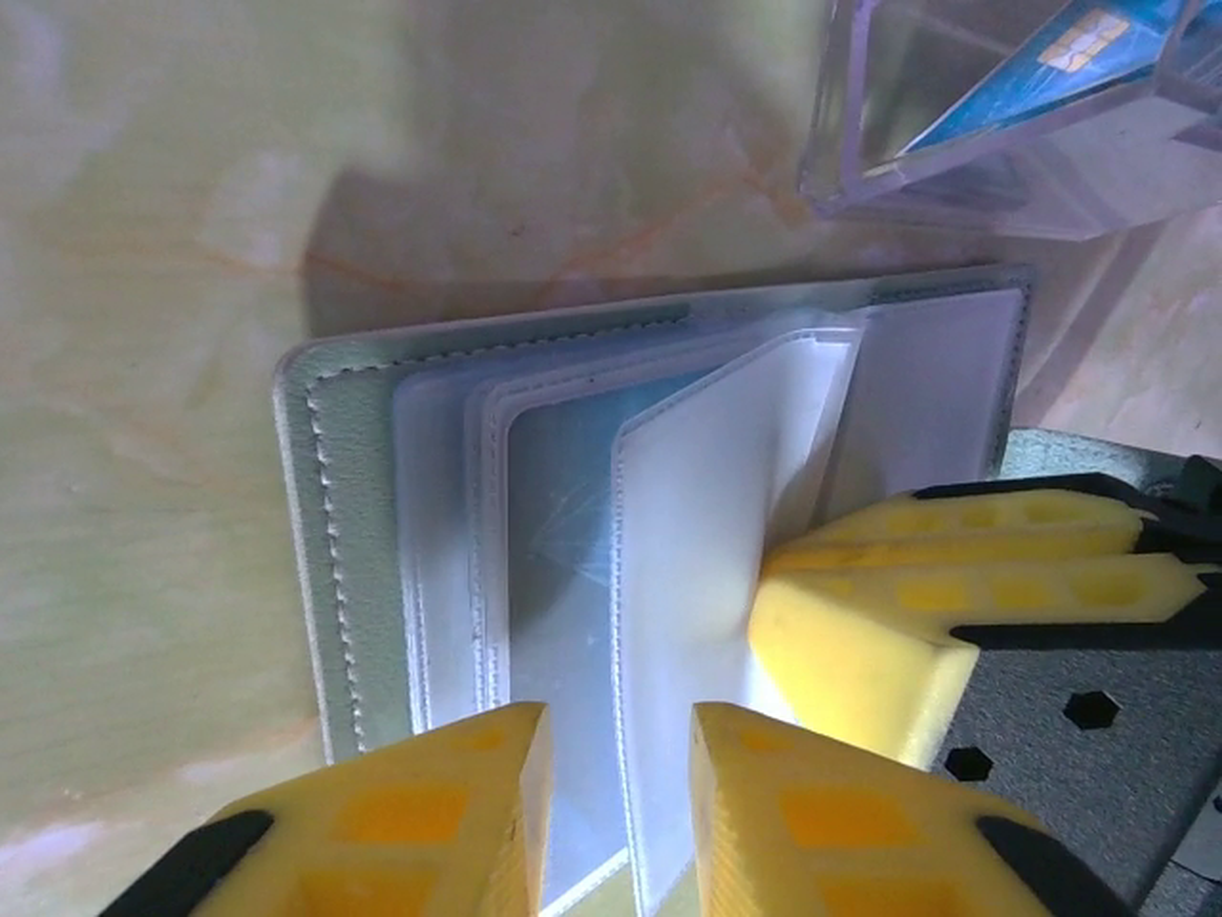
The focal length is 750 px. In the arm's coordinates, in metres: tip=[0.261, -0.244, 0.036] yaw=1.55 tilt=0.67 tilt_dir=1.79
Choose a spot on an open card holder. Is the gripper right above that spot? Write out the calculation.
Open card holder: pixel (365, 554)
Where the gripper would land: (554, 636)
Offset right in the picture ≈ -0.023 m
Offset up in the picture ≈ 0.019 m
Picture right, in the arm's axes = (cos(yaw), sin(yaw)) = (cos(1.55), sin(1.55)) = (0.021, 1.000)
Picture up, in the arm's axes = (-sin(yaw), cos(yaw)) = (-1.000, 0.021)
Move = offset right × picture right + offset up × picture up = -0.023 × (0.021, 1.000) + 0.019 × (-1.000, 0.021) = (-0.019, -0.023) m
New position = tip + move = (0.261, -0.244) + (-0.019, -0.023) = (0.242, -0.267) m
Length of the move = √((-0.019)² + (-0.023)²) = 0.030 m
Lined up (within 0.02 m)? 0.030 ≥ 0.02, so no
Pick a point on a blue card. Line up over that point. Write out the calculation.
Blue card: pixel (1032, 86)
Where the gripper would land: (554, 636)
Offset right in the picture ≈ 0.069 m
Offset up in the picture ≈ 0.073 m
Picture right, in the arm's axes = (cos(yaw), sin(yaw)) = (cos(1.55), sin(1.55)) = (0.021, 1.000)
Picture up, in the arm's axes = (-sin(yaw), cos(yaw)) = (-1.000, 0.021)
Move = offset right × picture right + offset up × picture up = 0.069 × (0.021, 1.000) + 0.073 × (-1.000, 0.021) = (-0.072, 0.071) m
New position = tip + move = (0.261, -0.244) + (-0.072, 0.071) = (0.189, -0.173) m
Length of the move = √((-0.072)² + 0.071²) = 0.101 m
Lined up already (within 0.02 m)? 0.101 ≥ 0.02, so no
